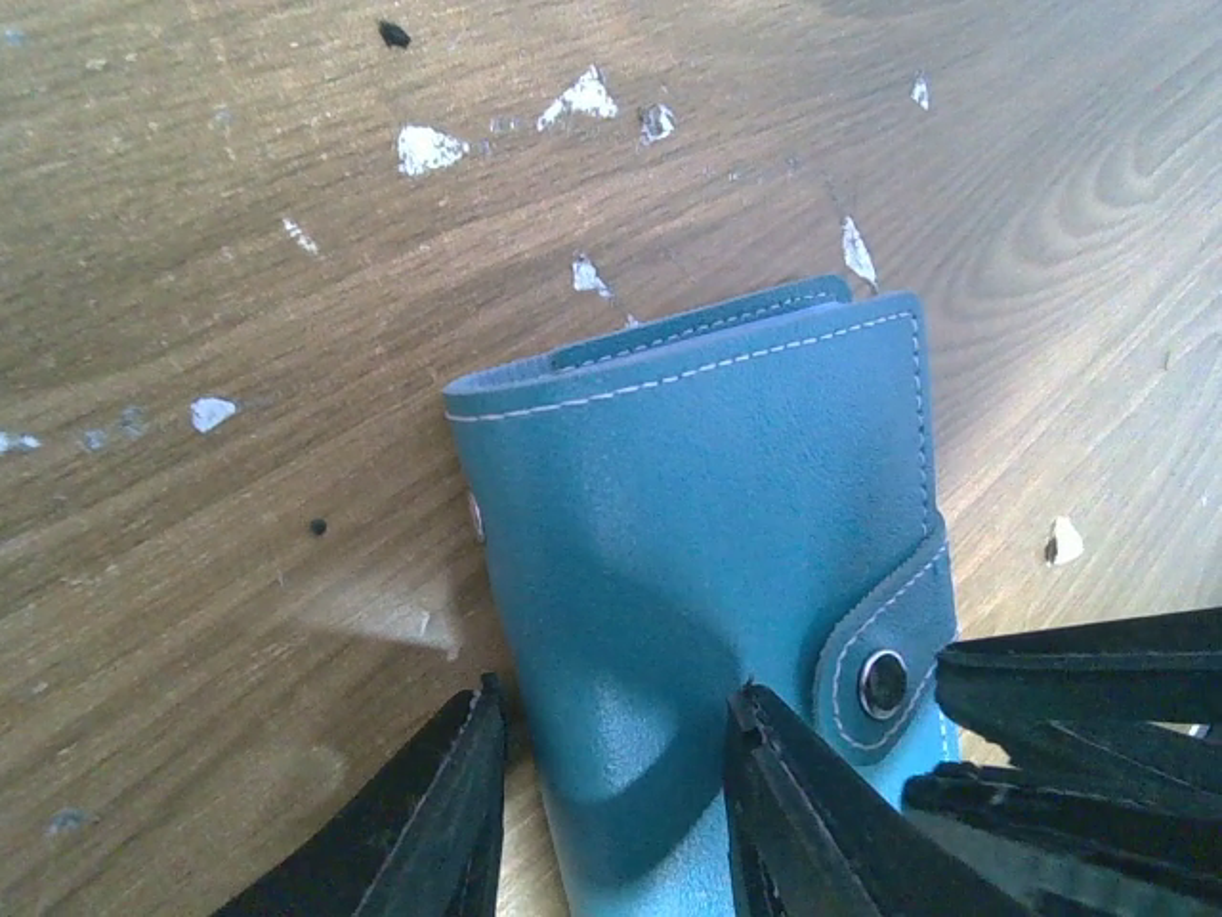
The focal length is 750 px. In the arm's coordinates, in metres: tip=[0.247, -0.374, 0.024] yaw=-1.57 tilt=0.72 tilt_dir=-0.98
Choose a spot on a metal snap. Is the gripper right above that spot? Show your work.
Metal snap: at (884, 673)
Going straight down, the gripper lands at: (614, 735)
Offset right in the image ≈ 0.038 m
Offset up in the image ≈ 0.003 m
Image right, in the arm's axes = (cos(yaw), sin(yaw)) = (cos(-1.57), sin(-1.57)) = (0.001, -1.000)
Image up, in the arm's axes = (-sin(yaw), cos(yaw)) = (1.000, 0.001)
Move = offset right × image right + offset up × image up = 0.038 × (0.001, -1.000) + 0.003 × (1.000, 0.001) = (0.003, -0.038) m
New position = tip + move = (0.247, -0.374) + (0.003, -0.038) = (0.250, -0.412) m
Length of the move = √(0.003² + (-0.038)²) = 0.038 m
Lined up (within 0.02 m)? 0.038 ≥ 0.02, so no
